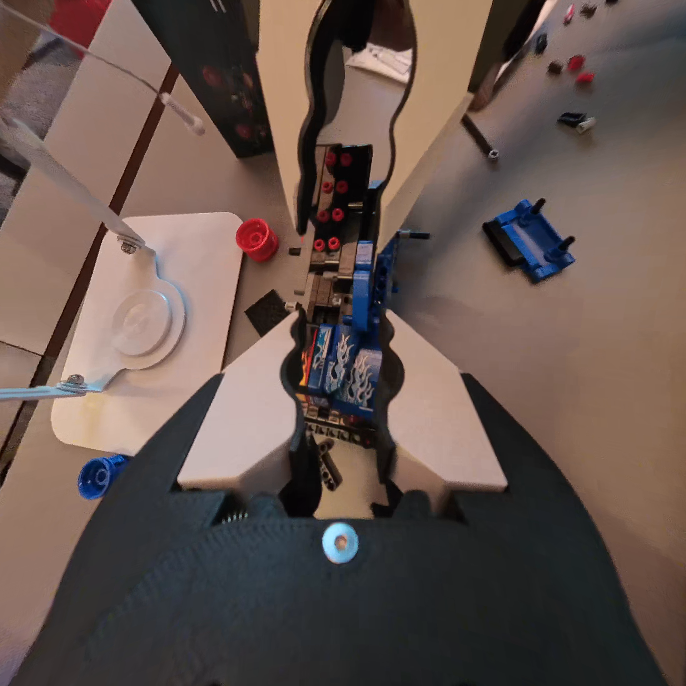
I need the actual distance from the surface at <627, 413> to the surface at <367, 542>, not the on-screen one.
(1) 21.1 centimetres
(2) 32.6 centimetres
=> (1) 21.1 centimetres
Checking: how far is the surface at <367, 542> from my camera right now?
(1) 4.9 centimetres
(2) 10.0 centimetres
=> (1) 4.9 centimetres
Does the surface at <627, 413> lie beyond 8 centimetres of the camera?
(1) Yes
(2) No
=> (1) Yes
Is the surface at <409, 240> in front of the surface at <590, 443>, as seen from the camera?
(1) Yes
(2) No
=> (2) No
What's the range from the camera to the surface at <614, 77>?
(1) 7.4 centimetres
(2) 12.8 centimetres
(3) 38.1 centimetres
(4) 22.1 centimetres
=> (4) 22.1 centimetres
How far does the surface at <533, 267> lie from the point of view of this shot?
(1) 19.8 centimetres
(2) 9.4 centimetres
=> (1) 19.8 centimetres
